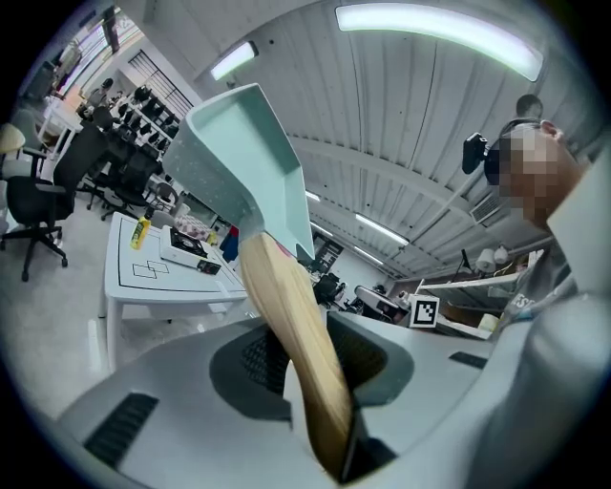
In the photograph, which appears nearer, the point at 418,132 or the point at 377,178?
the point at 418,132

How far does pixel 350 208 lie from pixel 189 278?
377.5cm

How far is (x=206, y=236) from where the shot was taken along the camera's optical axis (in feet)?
5.574

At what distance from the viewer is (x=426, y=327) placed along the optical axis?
0.223 m

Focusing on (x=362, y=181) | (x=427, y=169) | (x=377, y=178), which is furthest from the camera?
(x=362, y=181)

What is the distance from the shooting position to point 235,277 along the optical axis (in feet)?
3.080

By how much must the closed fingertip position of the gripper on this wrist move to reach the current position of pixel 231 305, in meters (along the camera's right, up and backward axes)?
(-0.451, -0.312, -0.647)

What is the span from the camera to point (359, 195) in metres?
2.936

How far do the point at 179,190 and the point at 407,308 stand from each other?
4404mm

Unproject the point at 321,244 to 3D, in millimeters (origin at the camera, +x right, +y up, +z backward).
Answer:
(588, -65, -5781)

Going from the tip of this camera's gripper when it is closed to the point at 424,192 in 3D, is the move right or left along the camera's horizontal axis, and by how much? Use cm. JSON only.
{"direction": "right", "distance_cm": 149.4}

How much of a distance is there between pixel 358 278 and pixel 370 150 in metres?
4.519

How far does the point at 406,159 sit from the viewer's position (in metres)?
1.481

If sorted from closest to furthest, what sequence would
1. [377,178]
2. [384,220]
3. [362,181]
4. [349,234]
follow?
[377,178]
[362,181]
[384,220]
[349,234]

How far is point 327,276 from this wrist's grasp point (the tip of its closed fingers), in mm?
3692

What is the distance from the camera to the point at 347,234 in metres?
5.226

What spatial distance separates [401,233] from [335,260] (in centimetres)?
281.2

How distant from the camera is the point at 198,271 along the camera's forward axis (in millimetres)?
669

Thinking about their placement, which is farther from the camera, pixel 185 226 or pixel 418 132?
pixel 185 226

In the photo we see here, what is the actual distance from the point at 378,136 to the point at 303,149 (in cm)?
134.0

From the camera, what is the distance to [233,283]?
0.861 m

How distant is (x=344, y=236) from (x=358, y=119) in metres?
4.081

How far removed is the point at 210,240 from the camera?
959 mm

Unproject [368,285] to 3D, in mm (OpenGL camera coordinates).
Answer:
(2312, -1578, -5084)

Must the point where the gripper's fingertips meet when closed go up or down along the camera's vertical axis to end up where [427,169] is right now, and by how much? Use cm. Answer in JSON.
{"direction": "up", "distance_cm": 98.2}

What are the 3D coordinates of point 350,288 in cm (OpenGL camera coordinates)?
(171.5, -177.4, -533.0)

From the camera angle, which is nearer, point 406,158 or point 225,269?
point 225,269
